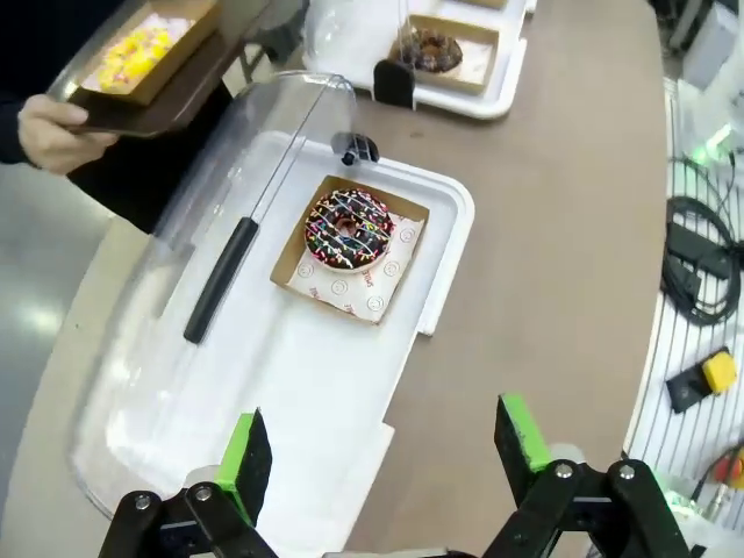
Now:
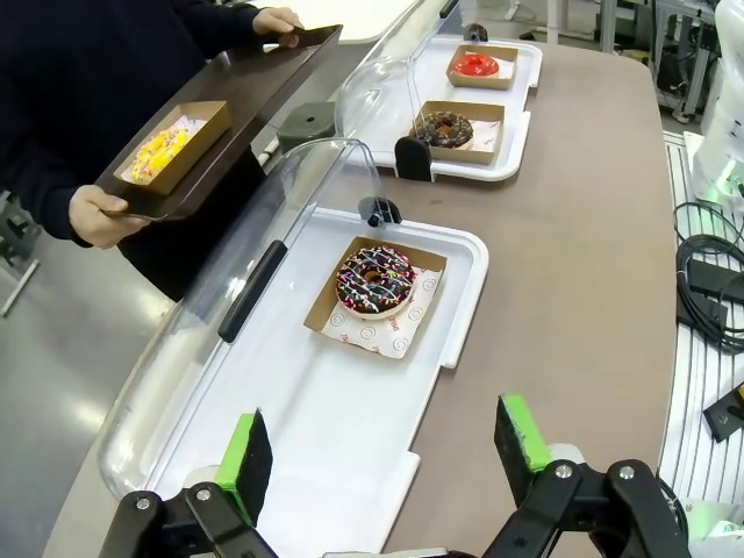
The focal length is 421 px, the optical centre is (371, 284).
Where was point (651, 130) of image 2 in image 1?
[653, 83]
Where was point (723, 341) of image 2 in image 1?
[693, 313]
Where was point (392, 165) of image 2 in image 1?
[369, 87]
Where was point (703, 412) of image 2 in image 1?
[666, 382]
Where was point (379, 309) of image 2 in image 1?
[353, 265]
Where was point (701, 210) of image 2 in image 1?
[687, 169]
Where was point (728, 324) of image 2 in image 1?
[699, 297]
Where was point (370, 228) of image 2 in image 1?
[343, 165]
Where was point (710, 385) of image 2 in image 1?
[675, 355]
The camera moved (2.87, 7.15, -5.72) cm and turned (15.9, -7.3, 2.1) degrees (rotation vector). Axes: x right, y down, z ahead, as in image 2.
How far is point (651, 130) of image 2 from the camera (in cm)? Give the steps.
Same point in image 1: (653, 83)
Lens distortion: too large to triangulate
Depth by eye ≈ 60.2 cm
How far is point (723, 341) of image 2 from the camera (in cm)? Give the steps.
Same point in image 1: (693, 313)
Lens distortion: too large to triangulate
Depth by eye ≈ 50.1 cm
